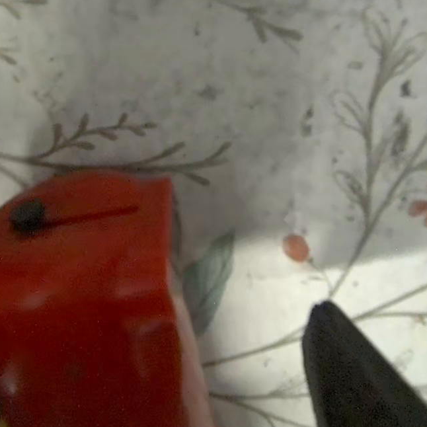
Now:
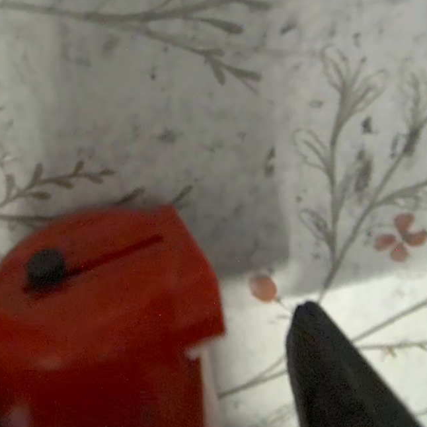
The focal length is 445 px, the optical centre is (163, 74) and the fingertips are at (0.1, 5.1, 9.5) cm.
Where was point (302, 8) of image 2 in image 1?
out of view
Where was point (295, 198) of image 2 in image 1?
[330, 159]
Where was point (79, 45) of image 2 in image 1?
out of view
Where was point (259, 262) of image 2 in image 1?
[293, 221]
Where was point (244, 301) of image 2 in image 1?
[276, 259]
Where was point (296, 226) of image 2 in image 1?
[331, 187]
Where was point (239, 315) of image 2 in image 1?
[271, 274]
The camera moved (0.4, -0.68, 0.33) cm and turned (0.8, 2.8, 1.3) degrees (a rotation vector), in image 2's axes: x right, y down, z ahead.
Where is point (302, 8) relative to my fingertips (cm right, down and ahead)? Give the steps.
In image 1: out of view, so can't triangulate
Depth by eye ~ 8.2 cm
Right of the camera = (x - centre x) * depth / focal length = (302 - 163) * 8.2 / 445 = 2.6 cm
Down from the camera = (y - centre y) * depth / focal length = (8 - 74) * 8.2 / 445 = -1.2 cm
Offset = (right, down, depth) - fingertips = (2.6, -1.2, 8.2) - (0.1, 5.1, 9.5) = (2.5, -6.3, -1.3) cm
Between the fingers? no
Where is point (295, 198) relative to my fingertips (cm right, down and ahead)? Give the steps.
In image 1: (330, 159)
Lens distortion: small, but non-square pixels can throw off triangulation
Depth by eye ~ 9.5 cm
Right of the camera = (x - centre x) * depth / focal length = (295 - 163) * 9.5 / 445 = 2.8 cm
Down from the camera = (y - centre y) * depth / focal length = (198 - 74) * 9.5 / 445 = 2.6 cm
Offset = (right, down, depth) - fingertips = (2.8, 2.6, 9.5) - (0.1, 5.1, 9.5) = (2.7, -2.5, 0.0) cm
Between the fingers? no
